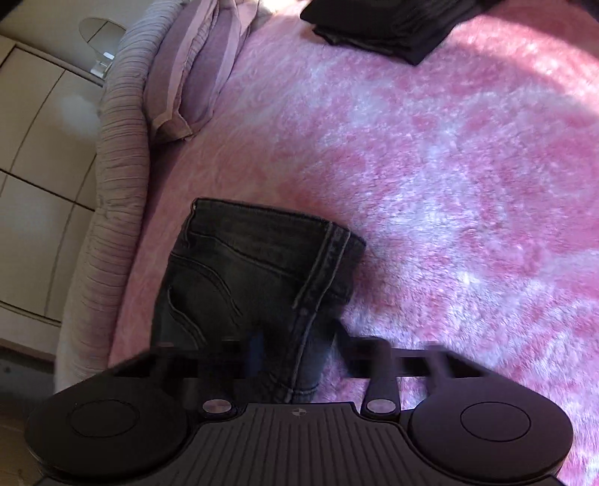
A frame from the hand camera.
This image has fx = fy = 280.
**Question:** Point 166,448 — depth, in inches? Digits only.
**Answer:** 1.6

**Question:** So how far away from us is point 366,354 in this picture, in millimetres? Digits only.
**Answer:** 92

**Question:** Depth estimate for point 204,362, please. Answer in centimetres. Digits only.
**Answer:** 8.1

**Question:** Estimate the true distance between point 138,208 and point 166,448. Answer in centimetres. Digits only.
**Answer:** 64.4

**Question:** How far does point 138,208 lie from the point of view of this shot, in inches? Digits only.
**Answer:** 22.3

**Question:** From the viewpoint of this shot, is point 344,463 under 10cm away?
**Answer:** Yes.

